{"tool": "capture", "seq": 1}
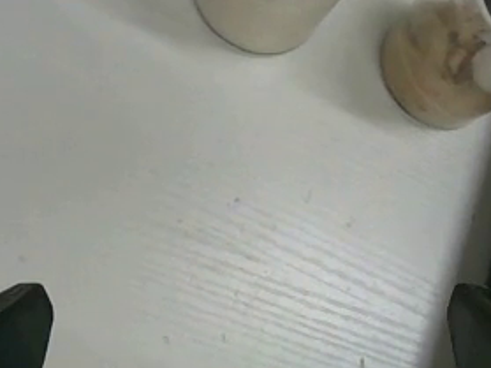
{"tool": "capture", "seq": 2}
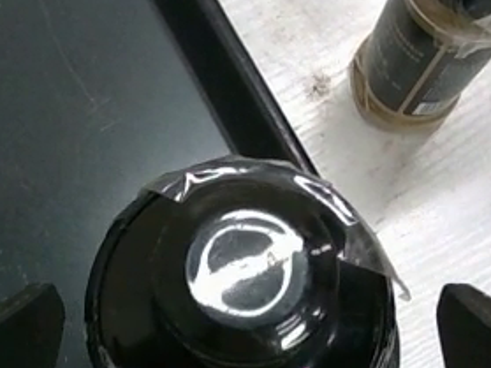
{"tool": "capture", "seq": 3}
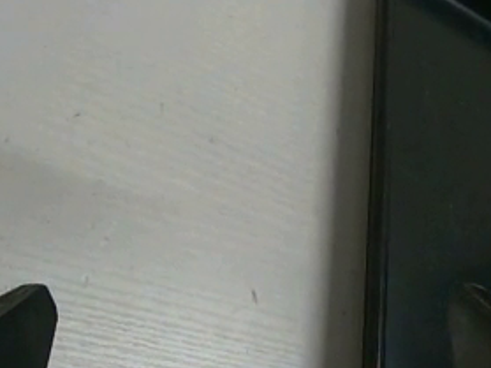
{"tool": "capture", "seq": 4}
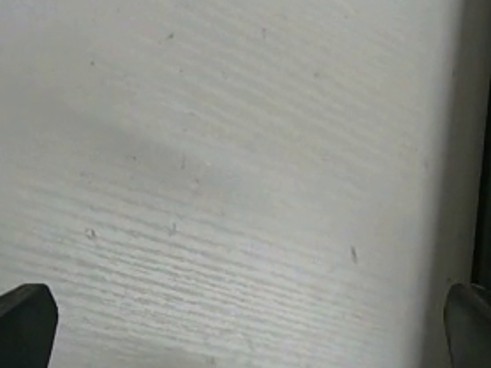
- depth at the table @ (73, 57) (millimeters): 204
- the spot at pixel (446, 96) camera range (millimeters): 273
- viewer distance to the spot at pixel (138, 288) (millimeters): 196
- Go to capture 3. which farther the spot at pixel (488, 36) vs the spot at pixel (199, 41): spot at pixel (488, 36)
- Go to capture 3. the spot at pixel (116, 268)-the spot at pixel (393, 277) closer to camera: spot at pixel (116, 268)
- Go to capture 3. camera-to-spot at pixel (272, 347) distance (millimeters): 257
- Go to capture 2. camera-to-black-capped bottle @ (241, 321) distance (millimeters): 114
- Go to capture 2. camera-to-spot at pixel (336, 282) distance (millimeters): 119
